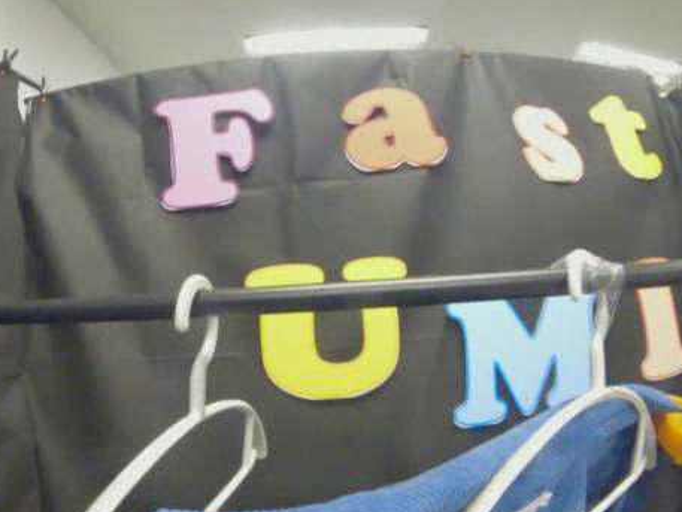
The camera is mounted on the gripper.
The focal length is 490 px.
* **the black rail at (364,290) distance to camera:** 27.1 cm
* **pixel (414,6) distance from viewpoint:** 262.5 cm
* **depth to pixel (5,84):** 98.1 cm
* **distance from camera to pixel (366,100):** 112.4 cm
